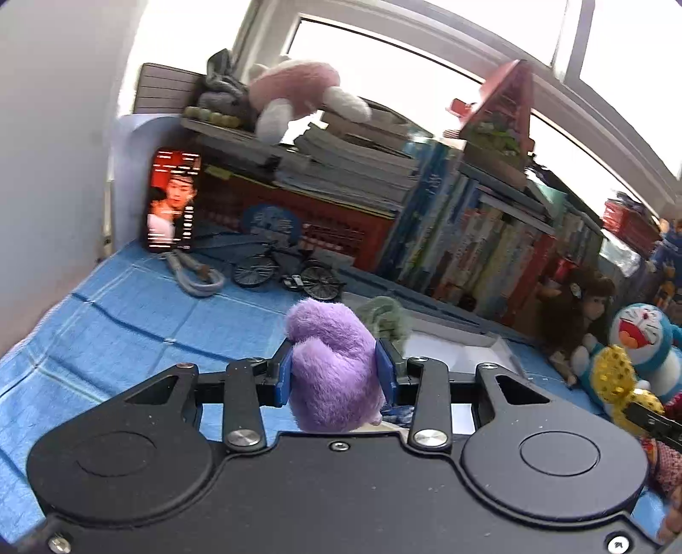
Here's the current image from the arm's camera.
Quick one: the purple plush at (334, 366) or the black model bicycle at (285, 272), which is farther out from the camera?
The black model bicycle.
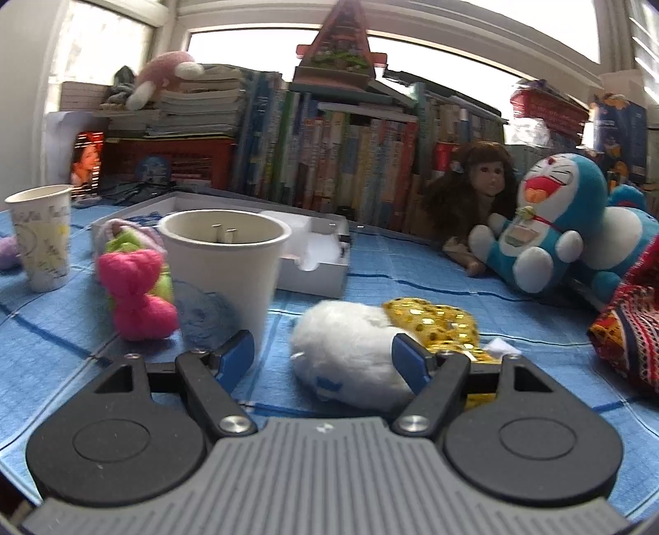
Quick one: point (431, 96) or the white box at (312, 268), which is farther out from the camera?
Point (431, 96).
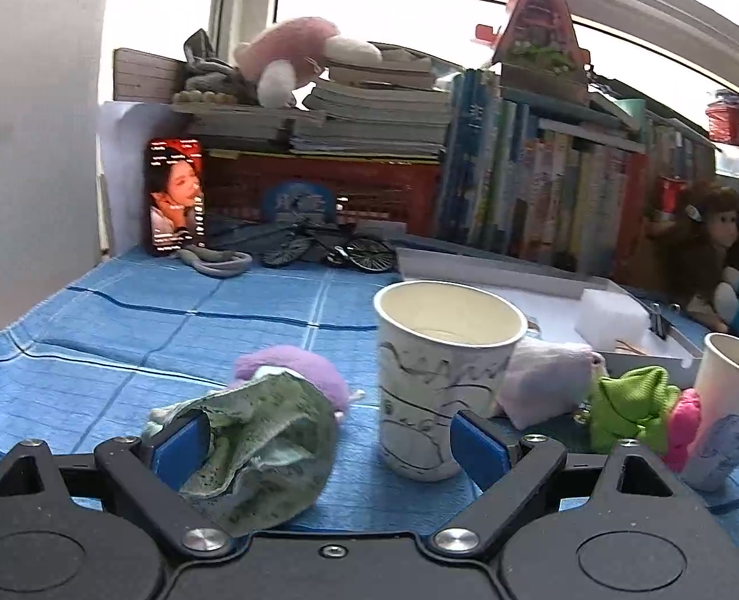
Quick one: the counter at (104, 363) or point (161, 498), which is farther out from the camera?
The counter at (104, 363).
